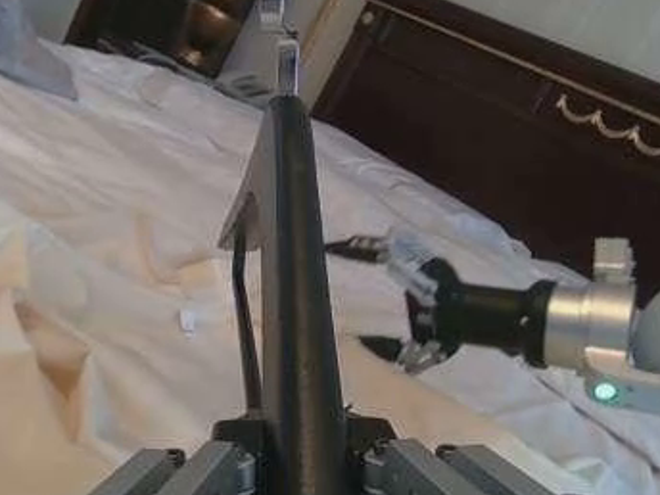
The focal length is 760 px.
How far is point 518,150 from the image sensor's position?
222.1 cm

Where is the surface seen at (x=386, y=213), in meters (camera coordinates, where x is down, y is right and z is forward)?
(-0.059, 0.097, 1.355)

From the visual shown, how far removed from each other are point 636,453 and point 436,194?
1.25 meters

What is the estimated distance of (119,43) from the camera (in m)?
2.64

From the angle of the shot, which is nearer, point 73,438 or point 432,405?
point 73,438

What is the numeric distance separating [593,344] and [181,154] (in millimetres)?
773

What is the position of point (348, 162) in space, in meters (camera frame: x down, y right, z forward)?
(-0.220, 0.043, 1.971)

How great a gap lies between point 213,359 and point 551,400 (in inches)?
21.41

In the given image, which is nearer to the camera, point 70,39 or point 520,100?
point 520,100

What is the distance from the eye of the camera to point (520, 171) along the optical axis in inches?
87.01

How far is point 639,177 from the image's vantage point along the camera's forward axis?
79.63 inches

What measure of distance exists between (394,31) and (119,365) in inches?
89.55

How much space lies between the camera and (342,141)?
225.0 centimetres

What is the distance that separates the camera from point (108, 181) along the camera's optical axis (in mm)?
807

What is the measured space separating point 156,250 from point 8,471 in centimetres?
40.5

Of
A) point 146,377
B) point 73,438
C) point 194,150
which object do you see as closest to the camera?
point 73,438

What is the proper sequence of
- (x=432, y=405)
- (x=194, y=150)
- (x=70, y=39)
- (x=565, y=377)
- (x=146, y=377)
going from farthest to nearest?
(x=70, y=39) → (x=194, y=150) → (x=565, y=377) → (x=432, y=405) → (x=146, y=377)

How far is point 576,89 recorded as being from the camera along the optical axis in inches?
84.30

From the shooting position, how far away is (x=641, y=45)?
6.909ft

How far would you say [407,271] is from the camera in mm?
611

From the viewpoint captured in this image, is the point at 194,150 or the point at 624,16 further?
the point at 624,16

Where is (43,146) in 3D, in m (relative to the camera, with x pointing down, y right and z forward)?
(-0.109, -0.308, 0.790)

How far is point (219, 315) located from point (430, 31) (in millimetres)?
2025
